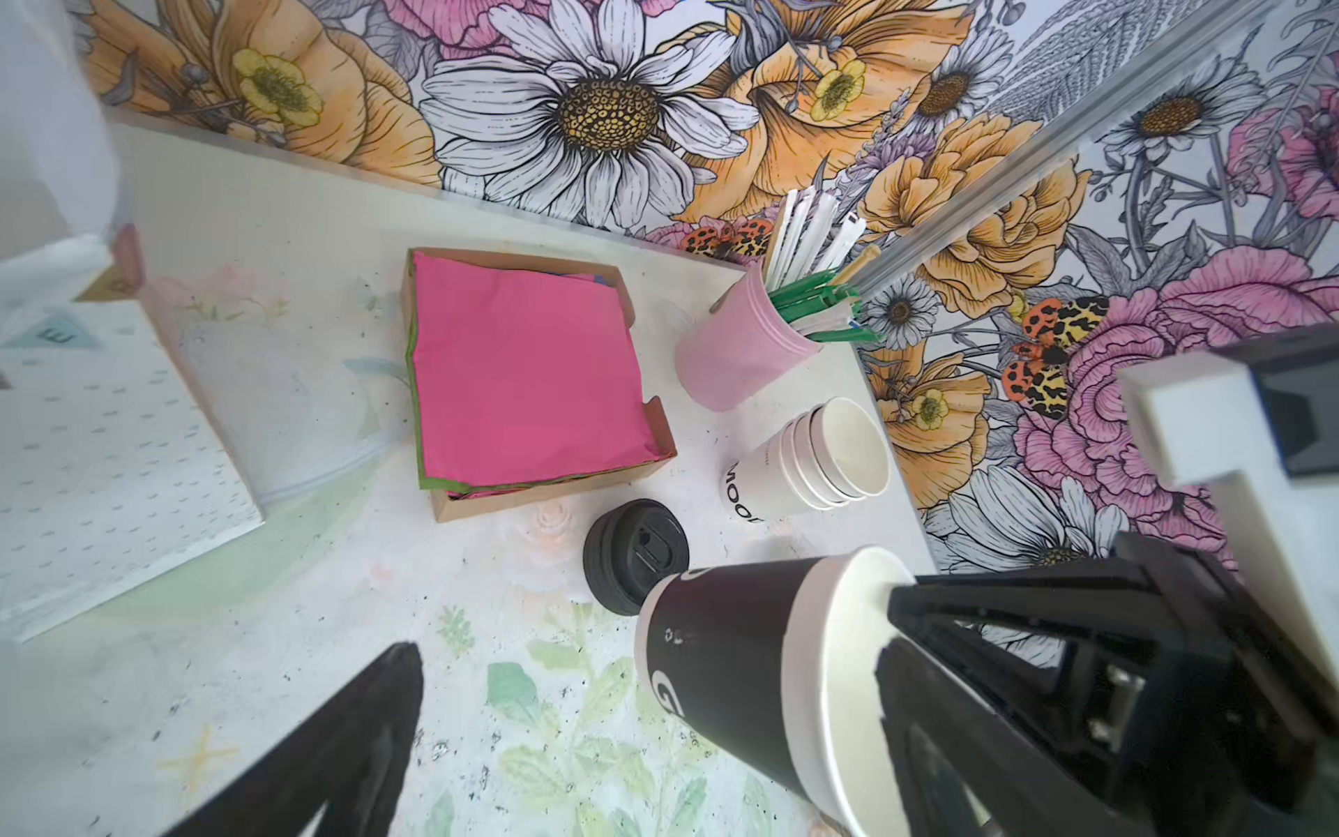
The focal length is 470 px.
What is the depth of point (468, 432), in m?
0.36
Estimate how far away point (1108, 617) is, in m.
0.14
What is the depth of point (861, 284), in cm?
87.4
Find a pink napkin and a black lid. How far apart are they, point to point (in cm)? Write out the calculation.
Pink napkin: pixel (527, 373), depth ≈ 41.5 cm
Black lid: pixel (634, 538), depth ≈ 39.8 cm
Gap across the image ≈ 16.3 cm
Depth gap = 41.5 - 39.8 = 1.7 cm
Total distance = sqrt(gap across the image^2 + depth gap^2) = sqrt(16.3^2 + 1.7^2) = 16.4 cm
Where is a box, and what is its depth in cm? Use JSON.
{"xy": [448, 510], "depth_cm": 34.3}
